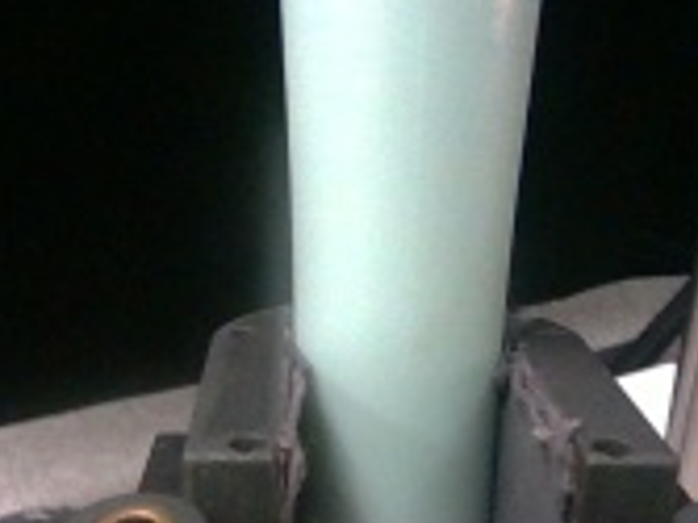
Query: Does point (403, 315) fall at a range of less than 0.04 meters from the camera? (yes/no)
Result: no
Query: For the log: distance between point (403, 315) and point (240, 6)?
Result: 1.16 meters
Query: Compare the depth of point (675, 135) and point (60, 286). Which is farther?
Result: point (675, 135)
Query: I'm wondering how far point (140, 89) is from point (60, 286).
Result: 0.30 meters
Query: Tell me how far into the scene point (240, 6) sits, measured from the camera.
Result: 1.19 meters
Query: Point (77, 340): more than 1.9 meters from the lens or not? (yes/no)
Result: no
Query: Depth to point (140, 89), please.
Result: 1.18 meters
